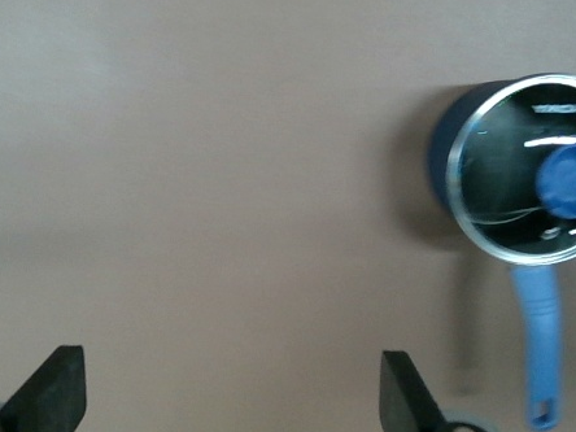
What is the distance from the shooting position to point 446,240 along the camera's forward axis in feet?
1.823

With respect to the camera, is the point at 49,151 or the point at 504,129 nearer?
the point at 504,129

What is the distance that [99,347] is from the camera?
56.3cm

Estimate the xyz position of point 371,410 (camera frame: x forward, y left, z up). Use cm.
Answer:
(59.9, -9.6, -22.5)

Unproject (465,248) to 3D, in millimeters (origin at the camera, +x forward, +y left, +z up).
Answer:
(559, -192, -35)

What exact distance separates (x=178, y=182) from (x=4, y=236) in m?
0.198

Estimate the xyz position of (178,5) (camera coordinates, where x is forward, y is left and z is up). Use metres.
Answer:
(0.481, 0.108, 0.208)

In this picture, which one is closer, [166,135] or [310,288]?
[166,135]

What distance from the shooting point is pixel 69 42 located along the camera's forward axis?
483 mm

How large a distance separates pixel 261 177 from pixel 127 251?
16.5 cm

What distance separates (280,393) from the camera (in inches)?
23.15

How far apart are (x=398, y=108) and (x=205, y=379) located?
0.368 meters

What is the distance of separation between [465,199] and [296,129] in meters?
0.177

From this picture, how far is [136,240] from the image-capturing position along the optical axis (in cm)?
53.6

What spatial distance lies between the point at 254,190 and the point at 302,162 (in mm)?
58

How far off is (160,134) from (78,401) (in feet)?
1.292

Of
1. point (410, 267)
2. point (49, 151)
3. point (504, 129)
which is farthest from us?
point (410, 267)

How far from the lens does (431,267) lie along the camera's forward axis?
0.562 metres

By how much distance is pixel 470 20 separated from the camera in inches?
19.72

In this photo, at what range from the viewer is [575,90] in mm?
437

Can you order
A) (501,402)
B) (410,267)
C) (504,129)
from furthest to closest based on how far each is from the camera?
(501,402) > (410,267) > (504,129)

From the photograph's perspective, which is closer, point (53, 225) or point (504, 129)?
point (504, 129)

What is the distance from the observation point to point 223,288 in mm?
554
